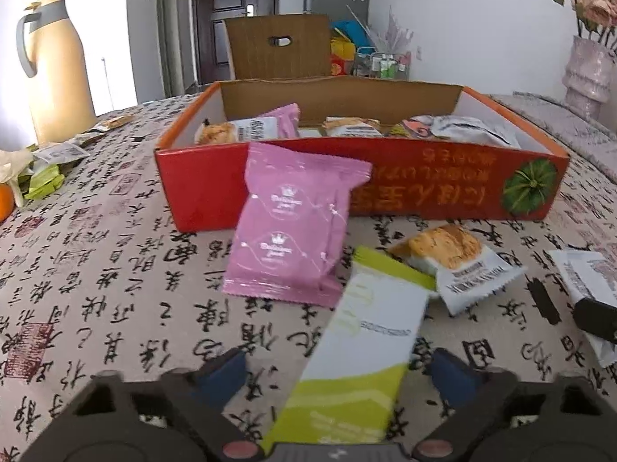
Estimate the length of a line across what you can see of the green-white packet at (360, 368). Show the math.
Actual span ≈ 4.1 cm
Endpoints: (315, 346), (399, 387)
Span in the image = √((399 − 315)² + (387 − 346)²) = 93 px
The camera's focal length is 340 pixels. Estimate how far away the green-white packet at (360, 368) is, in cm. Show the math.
Distance = focal length × actual span / span in the image = 340 × 4.1 / 93 = 15.0 cm
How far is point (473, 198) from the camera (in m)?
0.242
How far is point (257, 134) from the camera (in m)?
0.219
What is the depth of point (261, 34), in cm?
92.4
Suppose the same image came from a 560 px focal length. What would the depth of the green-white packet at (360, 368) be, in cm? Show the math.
Distance = focal length × actual span / span in the image = 560 × 4.1 / 93 = 24.7 cm
